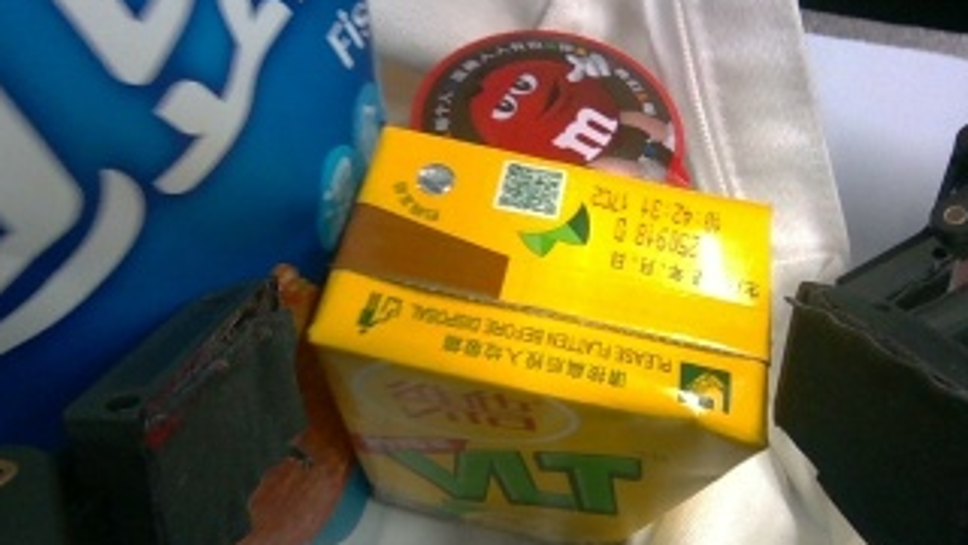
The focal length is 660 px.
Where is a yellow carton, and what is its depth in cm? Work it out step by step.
Location: (539, 331)
Edges: (324, 302), (764, 396)
Span in the image = √((764 - 324)² + (396 - 302)²) = 450 px
Physical span ≈ 6.1 cm
Distance from the camera = focal length · physical span / span in the image = 660 · 6.1 / 450 = 8.9 cm
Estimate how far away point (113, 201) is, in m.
0.066
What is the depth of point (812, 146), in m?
0.172
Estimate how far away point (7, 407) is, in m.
0.065
